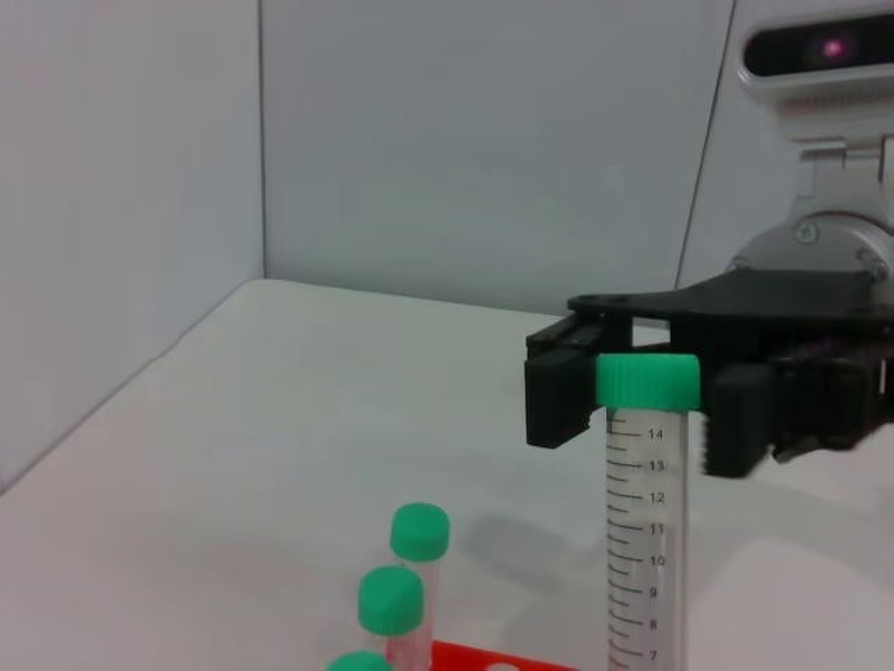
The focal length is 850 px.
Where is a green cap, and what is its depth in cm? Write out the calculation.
Pixel: (421, 524)
Edges: (419, 503), (419, 562)
Apparent span = 562 - 503 = 59 px
Physical span: about 2.1 cm
Distance from the camera = focal length * physical span / apparent span = 850 * 2.1 / 59 = 30.3 cm
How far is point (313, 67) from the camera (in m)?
0.72
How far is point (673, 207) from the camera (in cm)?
72.5
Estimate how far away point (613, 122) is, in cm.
70.3
